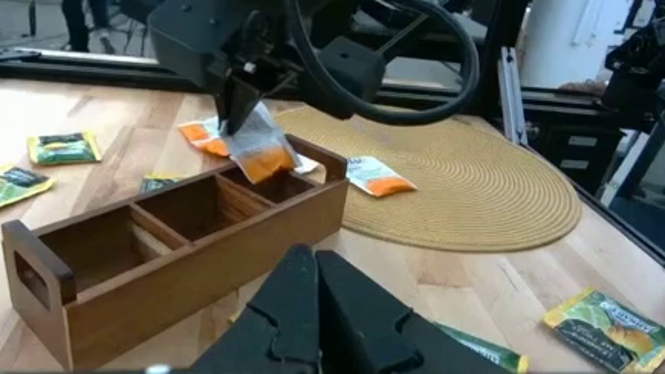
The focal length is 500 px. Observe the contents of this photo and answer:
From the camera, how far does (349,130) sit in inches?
25.55

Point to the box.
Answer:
(170, 248)

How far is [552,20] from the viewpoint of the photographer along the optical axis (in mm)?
3405

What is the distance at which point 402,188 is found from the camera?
20.06 inches

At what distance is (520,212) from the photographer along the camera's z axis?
1.662 feet

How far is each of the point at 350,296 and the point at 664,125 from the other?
98.6 cm

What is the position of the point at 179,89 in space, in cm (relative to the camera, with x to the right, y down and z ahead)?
(-22.5, -14.4, 70.6)

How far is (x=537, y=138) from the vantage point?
0.928 metres

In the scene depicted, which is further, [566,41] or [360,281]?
[566,41]

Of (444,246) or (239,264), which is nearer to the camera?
(239,264)

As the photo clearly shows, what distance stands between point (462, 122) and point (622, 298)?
388mm

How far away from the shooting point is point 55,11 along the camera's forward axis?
3.509 meters

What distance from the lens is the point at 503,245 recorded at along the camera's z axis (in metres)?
0.443

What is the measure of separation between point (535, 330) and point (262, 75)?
25.1 cm

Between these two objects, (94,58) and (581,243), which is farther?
(94,58)

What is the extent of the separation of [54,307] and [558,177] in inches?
21.42

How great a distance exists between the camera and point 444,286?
1.236ft

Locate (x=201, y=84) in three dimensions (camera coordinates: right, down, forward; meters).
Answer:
(-0.075, -0.058, 0.276)
